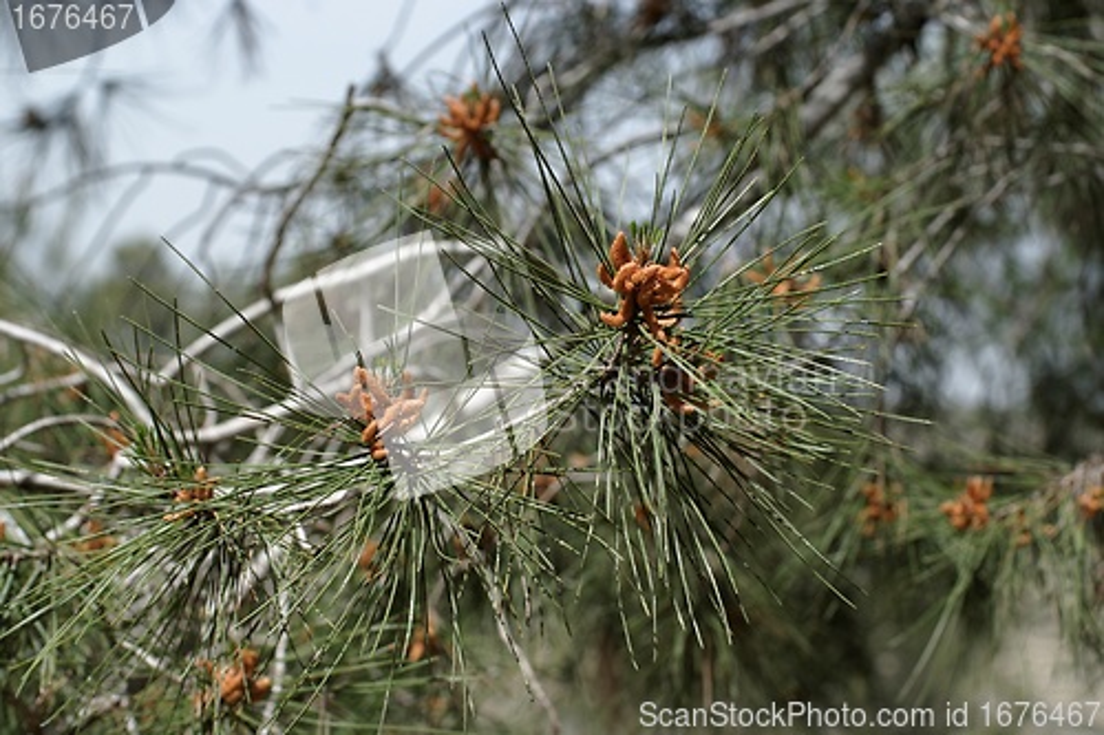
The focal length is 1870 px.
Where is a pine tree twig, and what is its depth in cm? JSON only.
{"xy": [303, 195], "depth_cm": 73.3}
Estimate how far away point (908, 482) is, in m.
0.826
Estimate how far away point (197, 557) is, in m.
0.578
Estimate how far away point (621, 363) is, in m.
0.548
